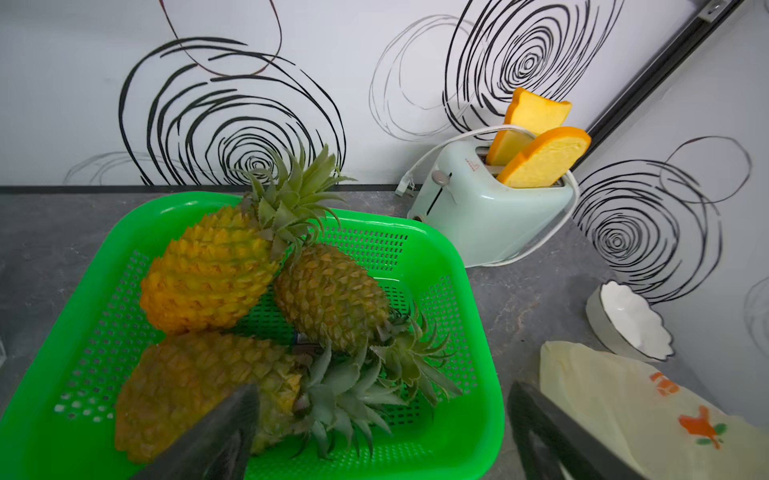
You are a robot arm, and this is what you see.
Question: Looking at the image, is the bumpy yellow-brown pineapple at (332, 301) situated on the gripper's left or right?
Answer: Pretty sure it's left.

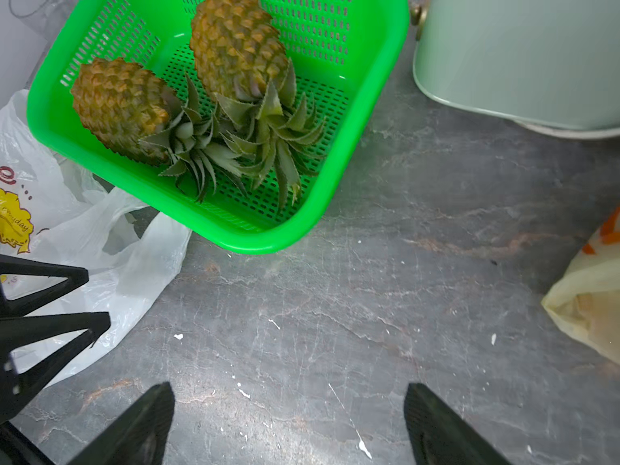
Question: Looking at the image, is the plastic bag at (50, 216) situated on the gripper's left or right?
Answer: Pretty sure it's left.

